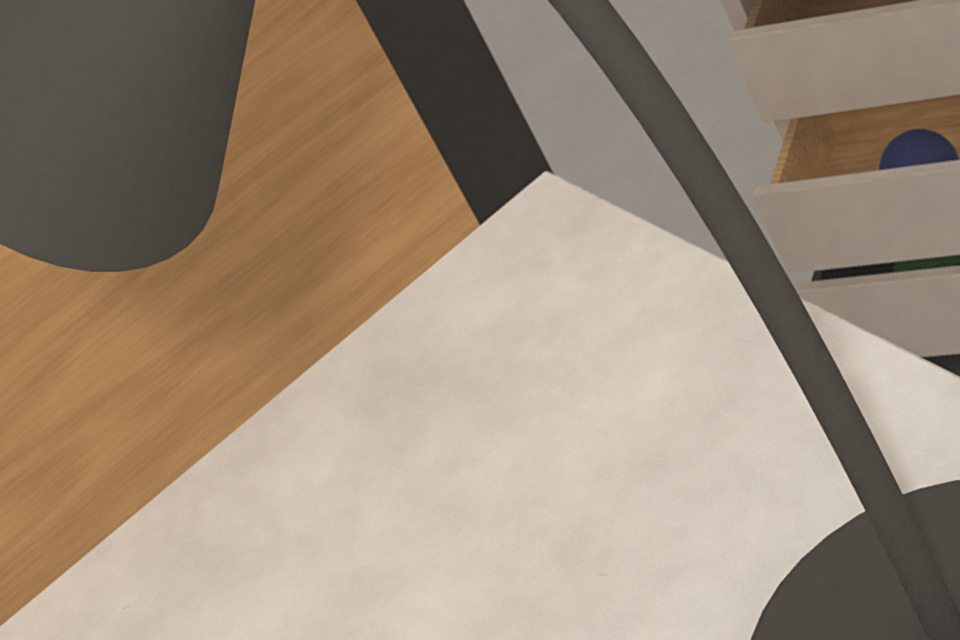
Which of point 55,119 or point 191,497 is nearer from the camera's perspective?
point 55,119

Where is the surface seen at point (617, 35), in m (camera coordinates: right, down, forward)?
(0.034, -0.071, 0.602)

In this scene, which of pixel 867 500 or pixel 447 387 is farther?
pixel 447 387

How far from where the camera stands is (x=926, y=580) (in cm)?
72.0

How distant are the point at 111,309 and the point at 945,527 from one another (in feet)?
1.566

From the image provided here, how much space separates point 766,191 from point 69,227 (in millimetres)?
1397

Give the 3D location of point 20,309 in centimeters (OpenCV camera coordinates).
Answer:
(-20.9, -0.5, 109.2)

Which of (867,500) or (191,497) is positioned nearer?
(867,500)

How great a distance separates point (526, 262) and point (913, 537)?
32.5 centimetres

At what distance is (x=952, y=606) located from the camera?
28.79 inches

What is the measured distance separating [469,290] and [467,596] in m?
0.177

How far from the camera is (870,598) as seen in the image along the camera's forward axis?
2.503ft

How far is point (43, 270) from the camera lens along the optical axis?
1.091m

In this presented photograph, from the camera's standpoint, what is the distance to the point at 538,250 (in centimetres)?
100.6

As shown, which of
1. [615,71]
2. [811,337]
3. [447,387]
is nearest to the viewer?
[615,71]

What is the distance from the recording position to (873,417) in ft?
2.786

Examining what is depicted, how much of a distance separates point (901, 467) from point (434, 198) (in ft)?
1.389

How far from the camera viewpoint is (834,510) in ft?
2.703

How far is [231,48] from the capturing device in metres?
0.617

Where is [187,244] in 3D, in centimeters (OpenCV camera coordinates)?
(-8.0, -2.1, 65.8)

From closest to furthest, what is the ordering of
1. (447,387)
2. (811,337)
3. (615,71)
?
1. (615,71)
2. (811,337)
3. (447,387)

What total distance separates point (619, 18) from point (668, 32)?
80.30 inches

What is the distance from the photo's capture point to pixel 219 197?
1129 mm
